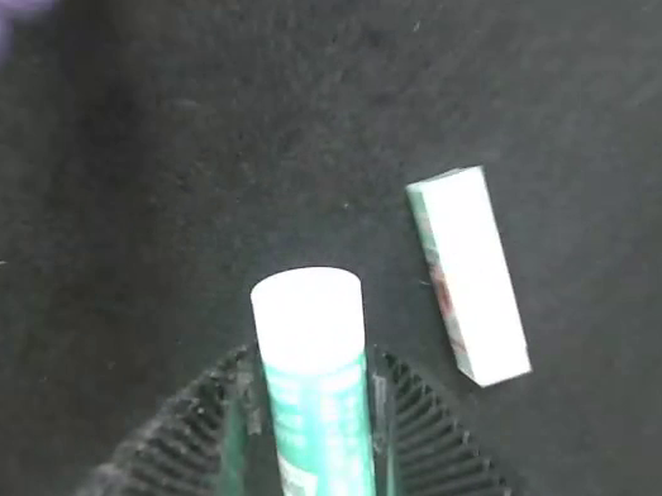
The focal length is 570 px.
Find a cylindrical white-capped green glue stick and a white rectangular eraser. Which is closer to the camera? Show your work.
Cylindrical white-capped green glue stick: at (319, 427), depth ≈ 12.4 cm
White rectangular eraser: at (467, 275), depth ≈ 18.1 cm
Compare the depths: 12.4 < 18.1
Closer to the camera: cylindrical white-capped green glue stick
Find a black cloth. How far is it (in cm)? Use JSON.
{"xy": [124, 180], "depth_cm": 17.0}
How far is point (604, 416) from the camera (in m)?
0.20
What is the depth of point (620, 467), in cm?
21.1
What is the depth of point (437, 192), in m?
0.17
